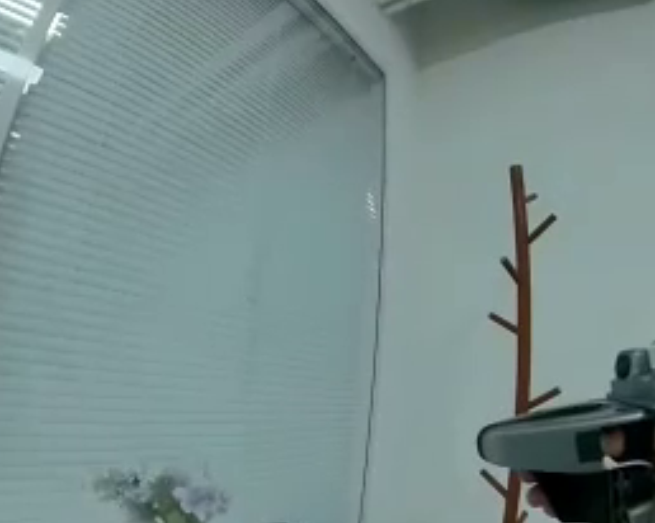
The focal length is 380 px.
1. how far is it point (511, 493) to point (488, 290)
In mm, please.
Somewhere around 678mm.
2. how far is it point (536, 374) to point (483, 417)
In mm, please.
Somewhere around 216mm.
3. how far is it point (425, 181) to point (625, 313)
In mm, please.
Somewhere around 868mm.
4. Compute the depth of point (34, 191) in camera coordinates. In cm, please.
The depth is 50.3cm.
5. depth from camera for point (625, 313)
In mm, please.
I'd say 1033mm.
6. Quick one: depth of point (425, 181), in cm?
Maybe 156.4cm.
